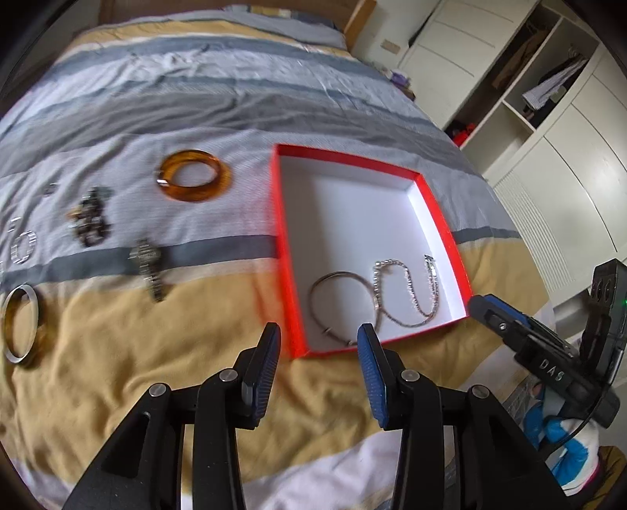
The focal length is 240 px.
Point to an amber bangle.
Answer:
[194, 181]

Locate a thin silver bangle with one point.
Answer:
(339, 309)

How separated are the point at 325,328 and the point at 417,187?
0.240 m

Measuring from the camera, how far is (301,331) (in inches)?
6.07

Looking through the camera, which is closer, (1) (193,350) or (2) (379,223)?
(1) (193,350)

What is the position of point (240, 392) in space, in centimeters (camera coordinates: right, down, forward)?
(-2.9, 4.5, 7.6)

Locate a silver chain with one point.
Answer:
(411, 292)

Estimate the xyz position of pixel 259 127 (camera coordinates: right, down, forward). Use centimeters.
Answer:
(-8.6, -20.2, 29.9)

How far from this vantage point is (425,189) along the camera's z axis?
298 mm

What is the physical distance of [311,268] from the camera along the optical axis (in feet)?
0.724

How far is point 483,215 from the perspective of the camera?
1.356ft

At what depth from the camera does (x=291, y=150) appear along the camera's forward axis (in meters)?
0.237

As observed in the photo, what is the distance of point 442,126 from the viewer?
1.269 meters

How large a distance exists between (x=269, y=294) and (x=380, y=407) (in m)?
0.140

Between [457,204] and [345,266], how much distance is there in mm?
299

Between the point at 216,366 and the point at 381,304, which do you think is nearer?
the point at 216,366

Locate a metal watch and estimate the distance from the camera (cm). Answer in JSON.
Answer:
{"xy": [150, 267], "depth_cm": 16.2}

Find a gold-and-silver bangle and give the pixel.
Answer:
[19, 327]

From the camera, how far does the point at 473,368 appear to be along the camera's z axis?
22.7cm

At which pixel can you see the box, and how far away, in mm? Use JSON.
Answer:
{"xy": [280, 219], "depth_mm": 192}

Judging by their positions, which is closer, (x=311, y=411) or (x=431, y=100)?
(x=311, y=411)

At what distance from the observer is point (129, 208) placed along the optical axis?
0.174 metres
